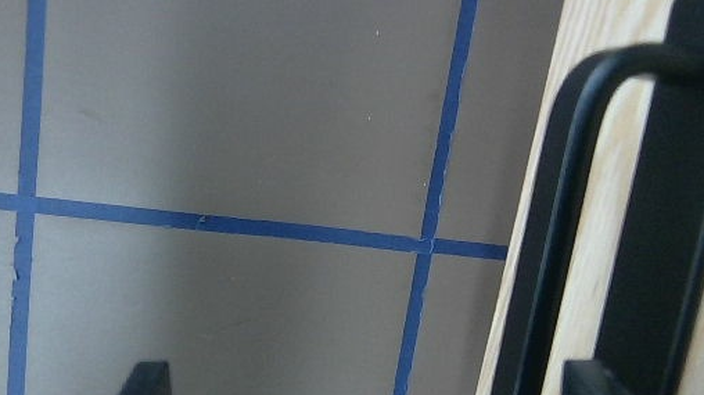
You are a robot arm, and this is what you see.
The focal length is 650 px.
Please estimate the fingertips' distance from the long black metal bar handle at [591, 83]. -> Approximately 8.4 cm.
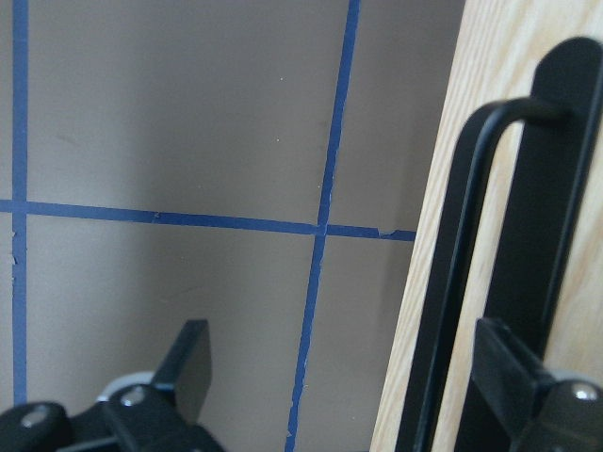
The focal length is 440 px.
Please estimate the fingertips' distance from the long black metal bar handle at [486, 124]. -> Approximately 8.5 cm.
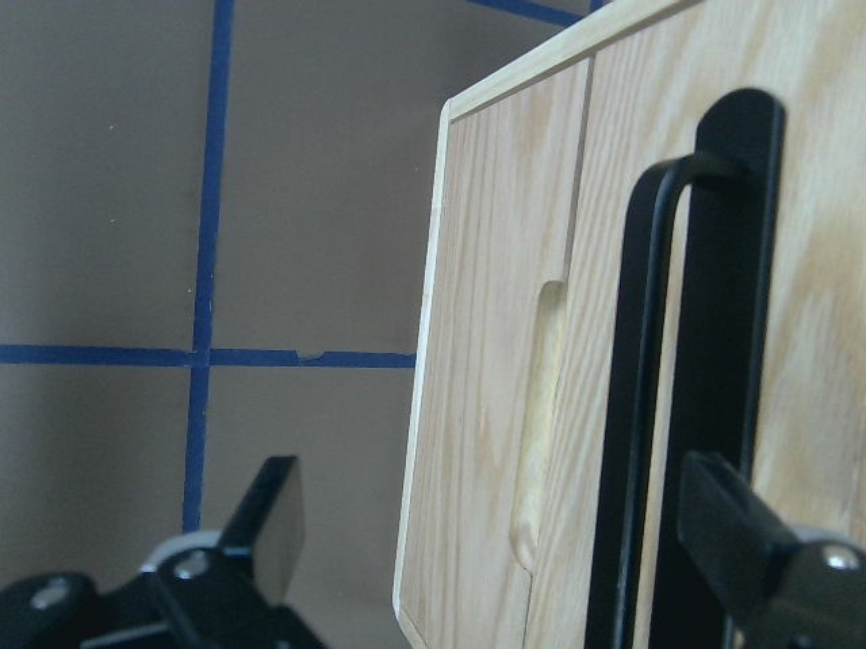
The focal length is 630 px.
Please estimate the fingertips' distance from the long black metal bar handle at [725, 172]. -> Approximately 9.9 cm.
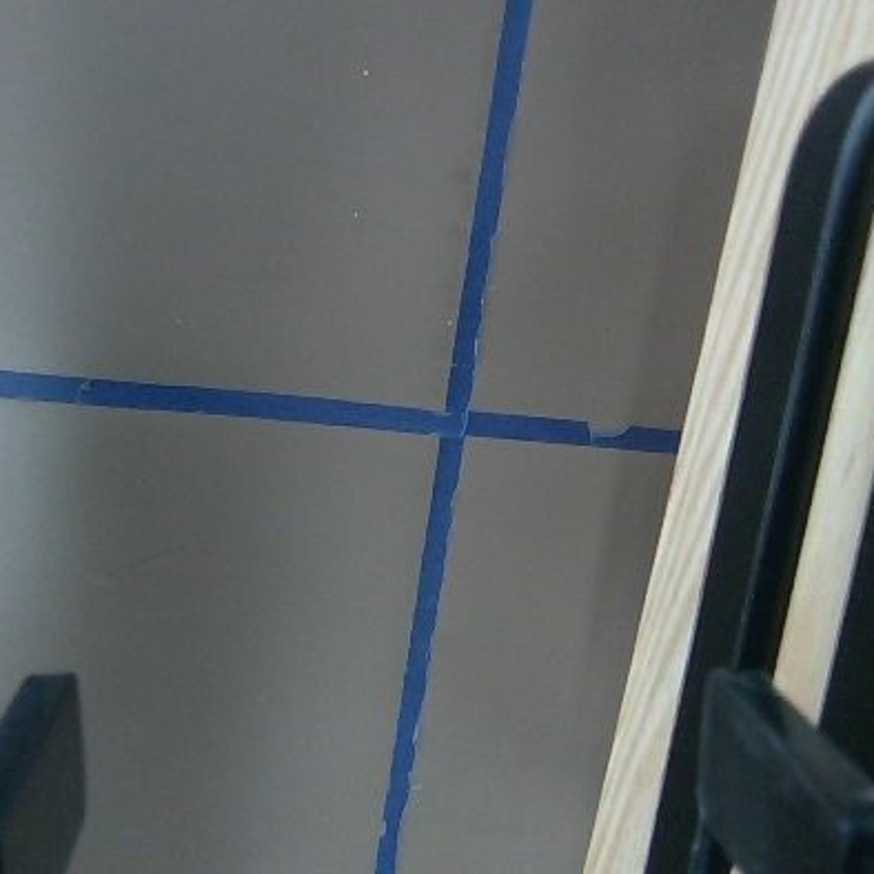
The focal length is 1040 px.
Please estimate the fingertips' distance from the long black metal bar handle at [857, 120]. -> Approximately 10.2 cm.
